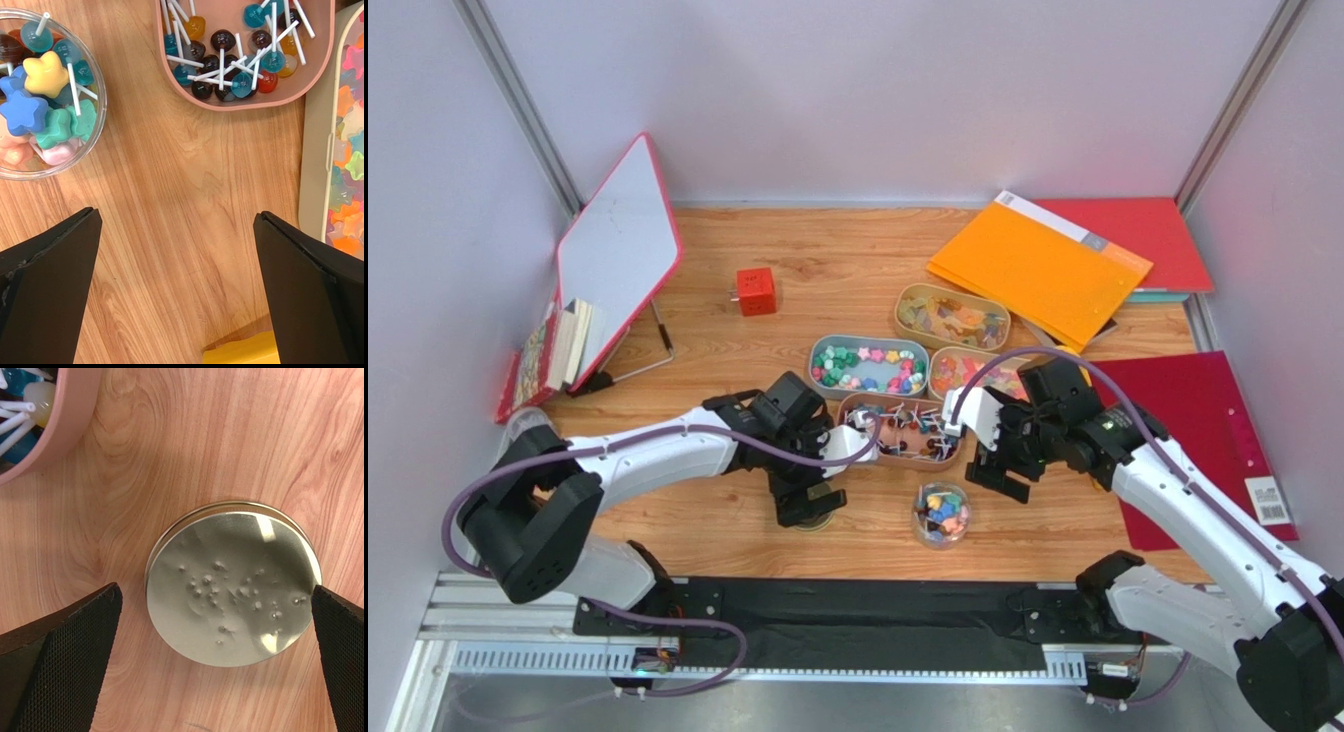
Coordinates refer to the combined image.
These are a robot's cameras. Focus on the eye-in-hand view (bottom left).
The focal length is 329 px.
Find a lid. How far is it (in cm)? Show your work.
Pixel: (231, 572)
Edge pixels: (145, 590), (321, 577)
Size in pixels = √((321 - 145)² + (590 - 577)²) = 176 px
Actual size ≈ 8.1 cm
Depth = focal length × actual size / size in pixels = 329 × 8.1 / 176 = 15.1 cm
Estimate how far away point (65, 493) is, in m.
0.141
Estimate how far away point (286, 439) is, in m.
0.139
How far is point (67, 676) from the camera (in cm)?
9.6
